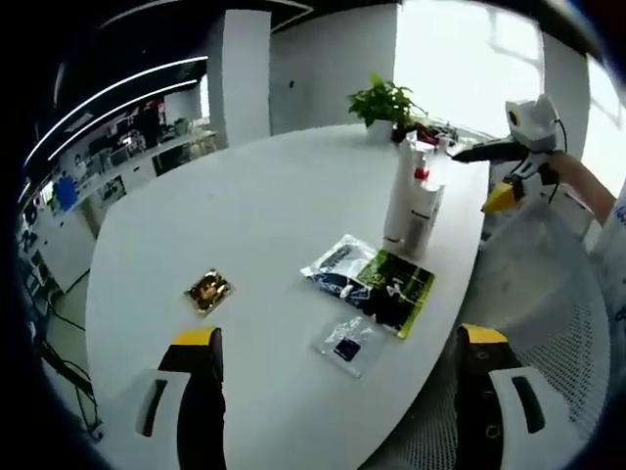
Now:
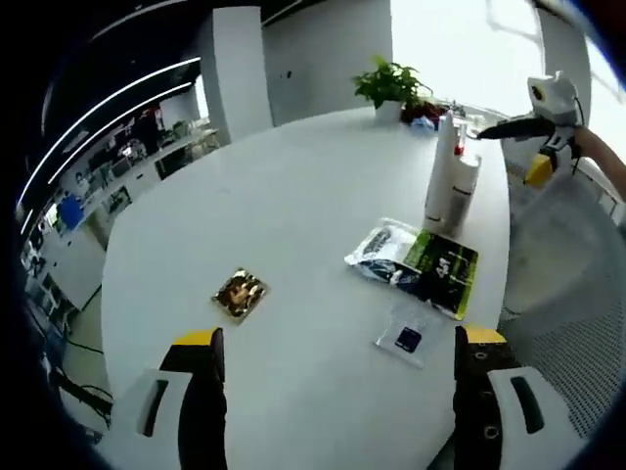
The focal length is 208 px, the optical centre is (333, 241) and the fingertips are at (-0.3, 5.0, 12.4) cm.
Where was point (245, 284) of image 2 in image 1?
[214, 283]
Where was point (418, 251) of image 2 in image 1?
[372, 268]
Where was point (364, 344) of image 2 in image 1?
[306, 349]
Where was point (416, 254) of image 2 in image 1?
[370, 271]
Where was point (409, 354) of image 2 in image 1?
[346, 363]
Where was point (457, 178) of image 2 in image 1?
[415, 202]
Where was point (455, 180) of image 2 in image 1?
[413, 204]
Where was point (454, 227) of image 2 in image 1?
[413, 249]
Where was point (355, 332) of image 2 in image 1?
[300, 337]
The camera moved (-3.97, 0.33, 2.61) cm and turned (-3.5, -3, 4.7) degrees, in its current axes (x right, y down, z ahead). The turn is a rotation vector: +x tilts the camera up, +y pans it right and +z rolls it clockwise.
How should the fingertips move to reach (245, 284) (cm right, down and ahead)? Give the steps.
Match in image 1: (214, 283)
Lens distortion: too large to triangulate
Depth ~ 24.9 cm
Right of the camera ~ -11.6 cm
Down from the camera ~ 5.6 cm
Offset = (right, down, depth) - fingertips = (-11.6, 5.6, 24.9) - (-0.3, 5.0, 12.4) = (-11.3, 0.6, 12.5) cm
Between the fingers? no
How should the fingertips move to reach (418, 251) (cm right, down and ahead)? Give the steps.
Match in image 1: (372, 268)
Lens distortion: too large to triangulate
Depth ~ 26.2 cm
Right of the camera ~ 11.3 cm
Down from the camera ~ 1.3 cm
Offset = (right, down, depth) - fingertips = (11.3, 1.3, 26.2) - (-0.3, 5.0, 12.4) = (11.6, -3.7, 13.8) cm
Between the fingers? no
